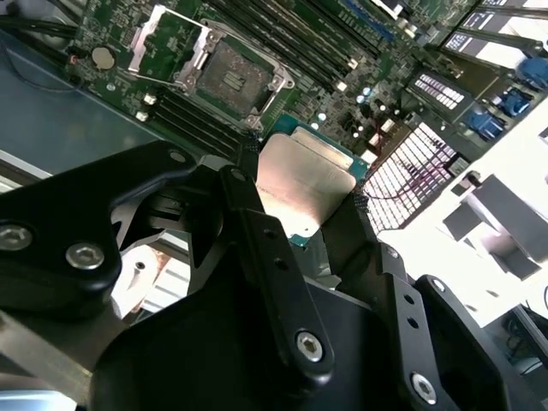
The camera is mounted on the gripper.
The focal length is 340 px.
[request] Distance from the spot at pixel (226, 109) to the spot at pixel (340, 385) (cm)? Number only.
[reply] 31.6
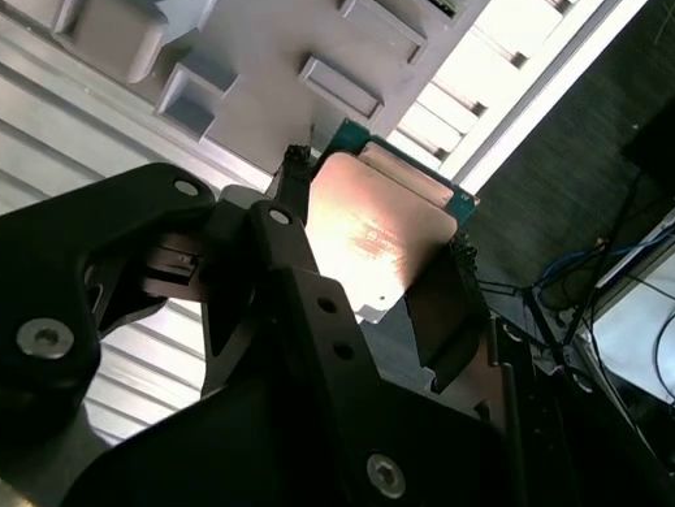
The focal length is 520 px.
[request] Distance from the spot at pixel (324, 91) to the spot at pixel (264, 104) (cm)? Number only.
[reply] 4.4
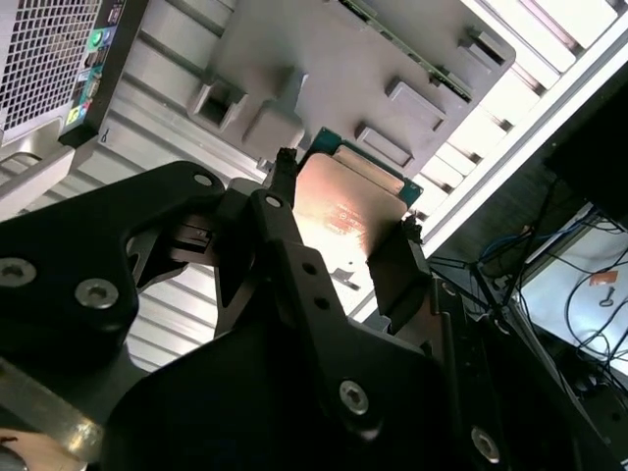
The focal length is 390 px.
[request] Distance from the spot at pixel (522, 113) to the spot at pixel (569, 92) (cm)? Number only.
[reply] 4.3
